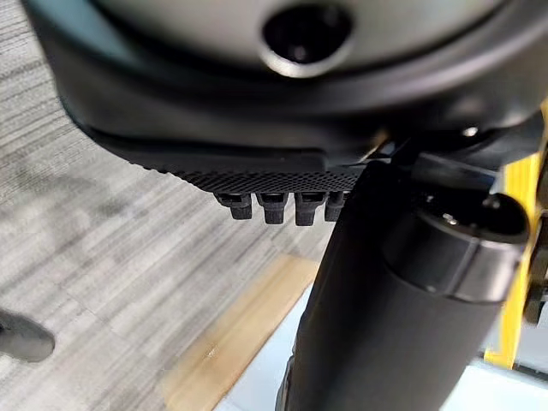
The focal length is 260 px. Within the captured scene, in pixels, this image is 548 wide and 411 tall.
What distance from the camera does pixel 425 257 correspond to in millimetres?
56

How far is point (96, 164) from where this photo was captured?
54.2 cm

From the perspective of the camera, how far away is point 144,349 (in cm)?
67.3

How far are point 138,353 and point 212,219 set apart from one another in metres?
0.39

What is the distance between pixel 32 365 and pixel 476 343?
775 mm

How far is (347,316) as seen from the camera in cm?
7.0

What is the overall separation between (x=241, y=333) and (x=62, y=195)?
0.50m

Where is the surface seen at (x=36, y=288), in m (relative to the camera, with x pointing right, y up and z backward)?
(-0.494, -0.141, -0.507)

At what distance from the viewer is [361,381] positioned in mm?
73

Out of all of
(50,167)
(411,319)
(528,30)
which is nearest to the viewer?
(528,30)

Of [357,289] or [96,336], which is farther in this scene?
[96,336]

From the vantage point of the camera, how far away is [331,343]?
0.08m

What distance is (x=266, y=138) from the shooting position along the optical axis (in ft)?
0.20

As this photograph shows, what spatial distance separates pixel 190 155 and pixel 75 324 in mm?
701

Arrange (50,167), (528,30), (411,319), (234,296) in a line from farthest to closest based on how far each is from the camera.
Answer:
(234,296), (50,167), (411,319), (528,30)

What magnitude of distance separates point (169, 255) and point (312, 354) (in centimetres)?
67.5

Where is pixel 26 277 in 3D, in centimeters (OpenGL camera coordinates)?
(-50.2, -11.8, -49.6)

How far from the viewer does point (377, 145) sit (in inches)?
2.41

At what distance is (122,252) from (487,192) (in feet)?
2.28

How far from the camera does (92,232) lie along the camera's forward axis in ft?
1.83

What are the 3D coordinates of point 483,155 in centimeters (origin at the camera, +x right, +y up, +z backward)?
(4.2, 1.3, -5.5)

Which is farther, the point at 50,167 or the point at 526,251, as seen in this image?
the point at 50,167

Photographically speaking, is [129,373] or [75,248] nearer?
[75,248]
